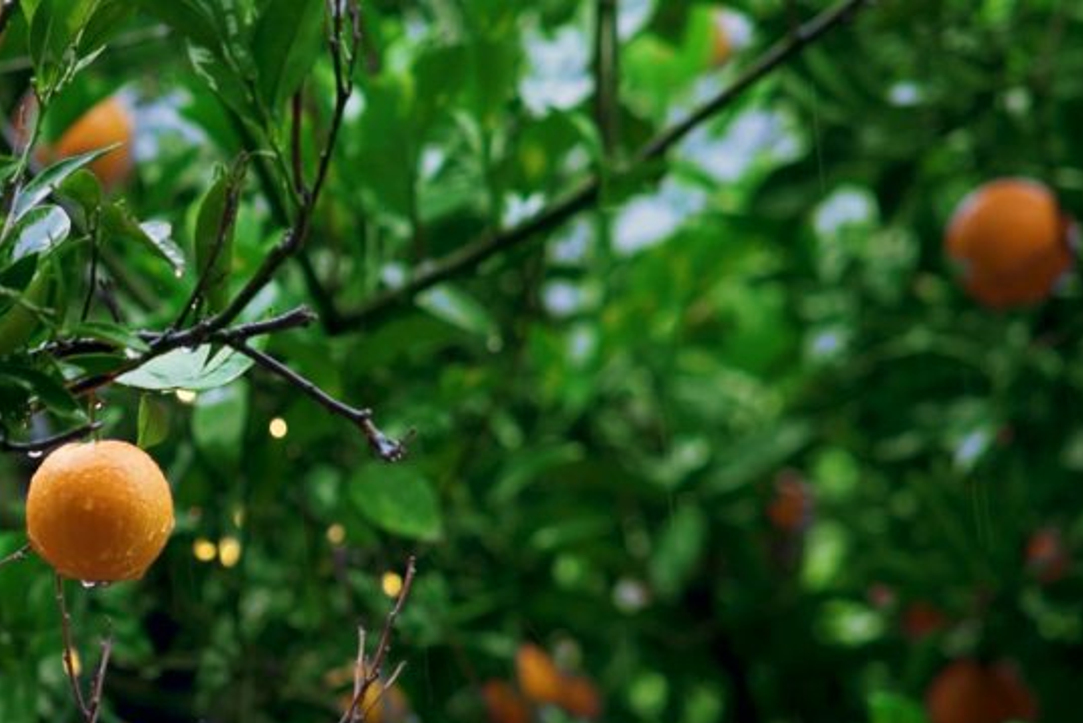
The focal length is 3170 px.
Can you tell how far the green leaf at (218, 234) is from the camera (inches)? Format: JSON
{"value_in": 57.3}
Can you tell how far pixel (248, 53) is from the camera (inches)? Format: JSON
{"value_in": 64.2}
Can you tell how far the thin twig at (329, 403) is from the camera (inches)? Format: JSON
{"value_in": 56.4}
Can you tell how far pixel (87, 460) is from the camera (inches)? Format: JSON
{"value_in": 58.5}
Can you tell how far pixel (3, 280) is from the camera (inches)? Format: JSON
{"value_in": 56.0}
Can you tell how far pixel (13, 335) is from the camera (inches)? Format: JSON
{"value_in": 55.9}
